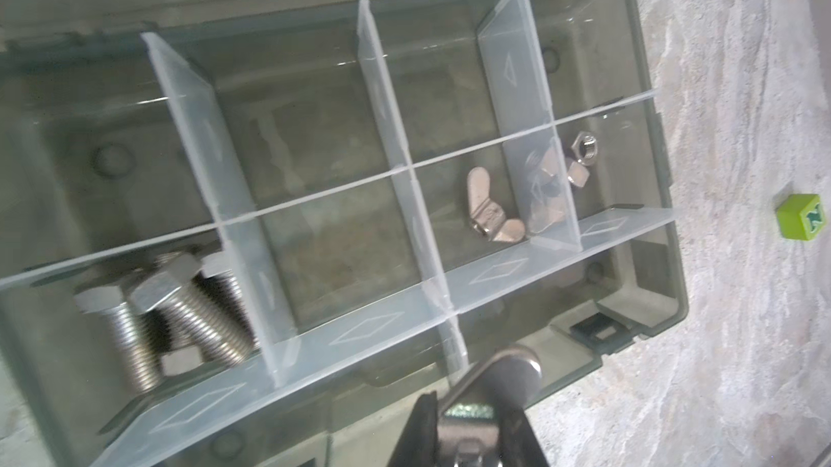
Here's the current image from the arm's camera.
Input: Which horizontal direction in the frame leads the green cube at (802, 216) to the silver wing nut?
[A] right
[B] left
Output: [B] left
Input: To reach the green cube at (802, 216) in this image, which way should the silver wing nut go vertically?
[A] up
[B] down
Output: [A] up
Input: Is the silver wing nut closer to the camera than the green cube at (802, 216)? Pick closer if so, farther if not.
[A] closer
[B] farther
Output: [A] closer
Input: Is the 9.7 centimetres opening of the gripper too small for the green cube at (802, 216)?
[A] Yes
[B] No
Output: [B] No
